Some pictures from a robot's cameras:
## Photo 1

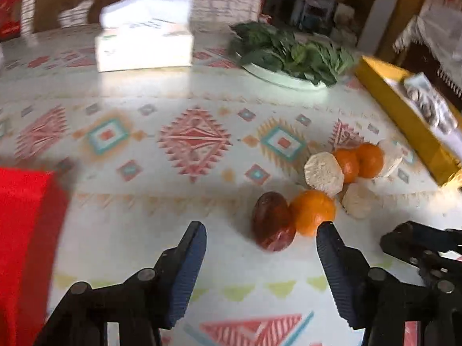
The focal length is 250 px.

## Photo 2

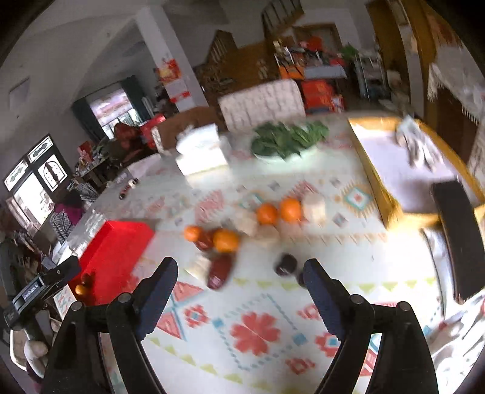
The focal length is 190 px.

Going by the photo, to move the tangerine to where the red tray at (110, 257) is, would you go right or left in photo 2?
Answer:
left
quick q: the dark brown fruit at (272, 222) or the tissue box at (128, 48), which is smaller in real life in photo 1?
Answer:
dark brown fruit
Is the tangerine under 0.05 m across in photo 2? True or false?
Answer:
true
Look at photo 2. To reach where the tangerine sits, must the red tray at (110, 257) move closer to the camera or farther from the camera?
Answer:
closer
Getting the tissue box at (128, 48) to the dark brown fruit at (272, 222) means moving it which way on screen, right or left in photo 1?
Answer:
right
